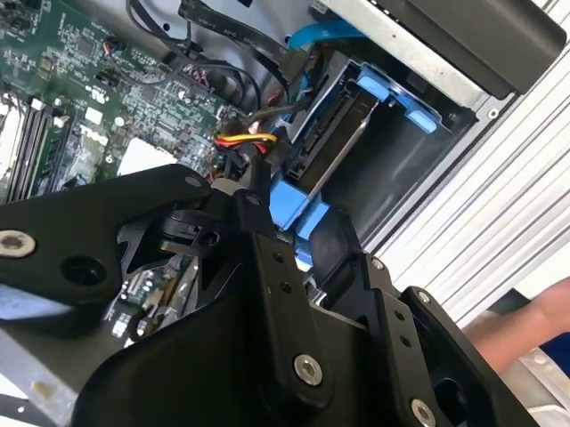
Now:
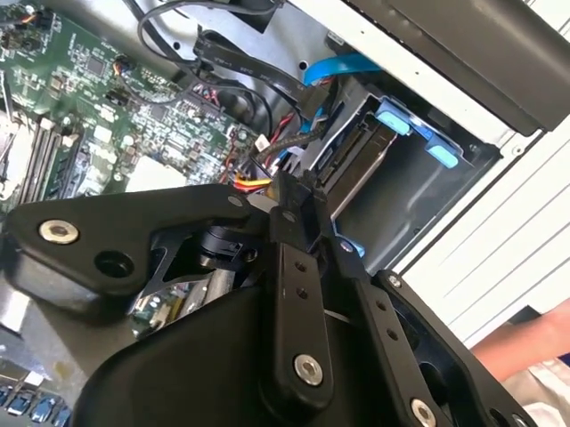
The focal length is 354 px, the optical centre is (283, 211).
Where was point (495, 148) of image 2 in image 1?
[471, 111]
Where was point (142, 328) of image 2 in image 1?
[135, 312]
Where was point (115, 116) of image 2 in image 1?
[106, 98]
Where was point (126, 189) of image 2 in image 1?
[118, 172]
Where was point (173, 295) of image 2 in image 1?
[165, 279]
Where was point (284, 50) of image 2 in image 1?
[269, 22]
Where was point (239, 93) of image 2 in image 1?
[228, 73]
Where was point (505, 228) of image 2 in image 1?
[491, 209]
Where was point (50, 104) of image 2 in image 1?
[41, 85]
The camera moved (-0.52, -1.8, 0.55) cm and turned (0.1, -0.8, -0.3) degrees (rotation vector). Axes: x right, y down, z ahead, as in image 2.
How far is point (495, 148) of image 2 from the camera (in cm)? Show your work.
Same point in image 1: (471, 111)
Lens distortion: small
Without the rotation = (471, 111) rotated by (-0.1, 0.8, 0.3) degrees = (478, 112)
Shift in y = 112 - 148 = -36 px
Pixels from centre = 112 - 211 = -99 px
Depth = (focal length * move down - pixels from centre * move ahead) / shift = (354 * (-1.8) - (-99) * 0.55) / (-36) = (-637.2 - (-54.45)) / (-36) = -582.75 / (-36) = 16.2 cm
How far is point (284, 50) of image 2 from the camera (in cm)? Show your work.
Same point in image 1: (269, 22)
Lens distortion: small
Without the rotation = (269, 22) rotated by (-0.1, 0.8, 0.3) degrees = (275, 23)
Shift in y = 23 - 50 = -27 px
Pixels from centre = 23 - 211 = -188 px
Depth = (focal length * move down - pixels from centre * move ahead) / shift = (354 * (-1.8) - (-188) * 0.55) / (-27) = (-637.2 - (-103.4)) / (-27) = -533.8 / (-27) = 19.8 cm
